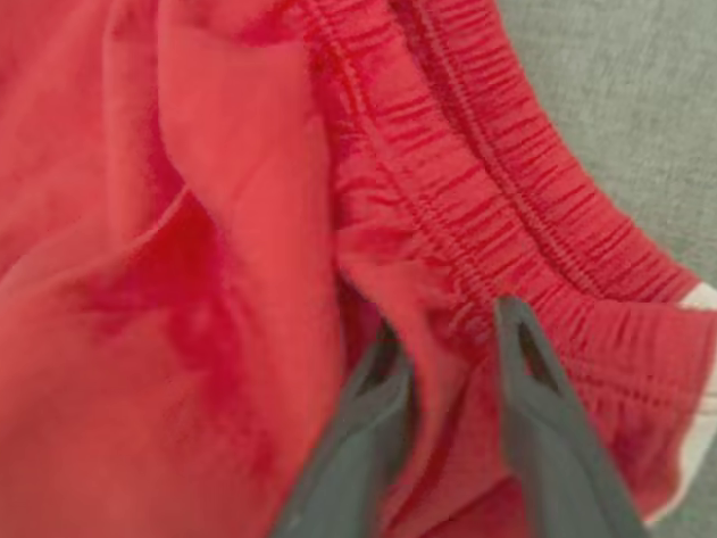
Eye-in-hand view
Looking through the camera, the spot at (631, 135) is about 4.6 in away.
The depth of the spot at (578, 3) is 5.2 in.
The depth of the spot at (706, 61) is 4.6 in.
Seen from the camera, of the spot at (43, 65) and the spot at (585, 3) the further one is the spot at (43, 65).
